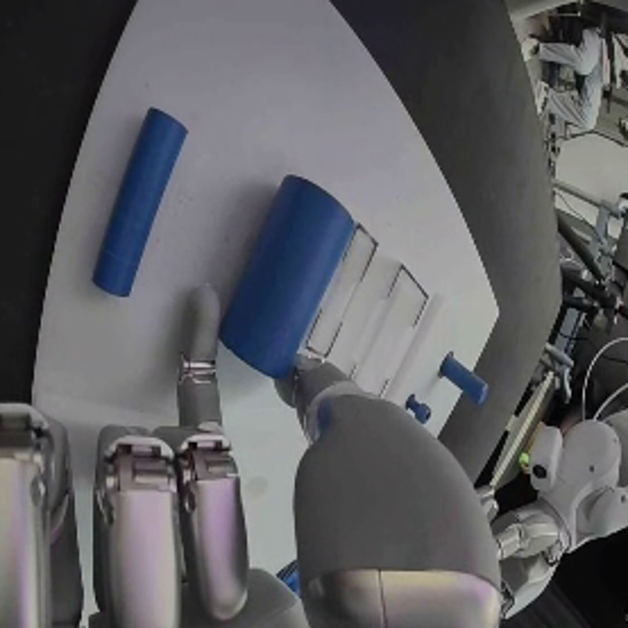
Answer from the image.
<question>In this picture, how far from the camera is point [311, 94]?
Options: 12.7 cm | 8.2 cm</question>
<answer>12.7 cm</answer>
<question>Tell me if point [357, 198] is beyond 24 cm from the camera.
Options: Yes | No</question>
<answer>No</answer>
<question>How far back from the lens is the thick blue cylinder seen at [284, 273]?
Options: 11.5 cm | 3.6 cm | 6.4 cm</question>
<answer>11.5 cm</answer>
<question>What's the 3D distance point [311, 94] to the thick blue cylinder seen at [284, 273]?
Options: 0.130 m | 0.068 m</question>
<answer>0.068 m</answer>
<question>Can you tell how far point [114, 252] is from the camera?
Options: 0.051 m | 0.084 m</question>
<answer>0.084 m</answer>
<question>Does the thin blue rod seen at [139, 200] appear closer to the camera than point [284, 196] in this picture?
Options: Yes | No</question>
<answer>Yes</answer>
